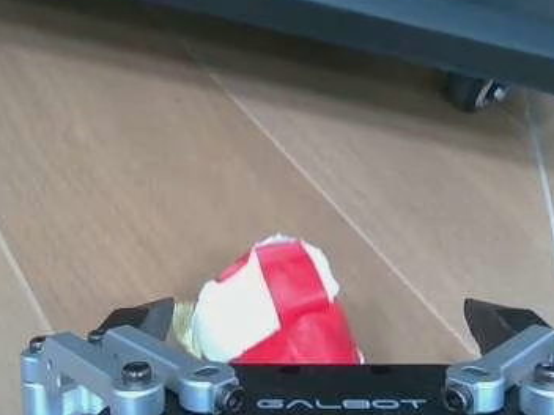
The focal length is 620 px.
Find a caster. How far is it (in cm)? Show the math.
Location: (471, 95)
Opposite edges: (446, 89), (501, 100)
Size in pixels = √((501 - 446)² + (100 - 89)²) = 56 px
Actual size ≈ 3.3 cm
Depth = focal length × actual size / size in pixels = 620 × 3.3 / 56 = 36.5 cm
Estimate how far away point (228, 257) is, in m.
0.279
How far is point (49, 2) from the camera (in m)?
0.383
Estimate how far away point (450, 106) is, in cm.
37.4
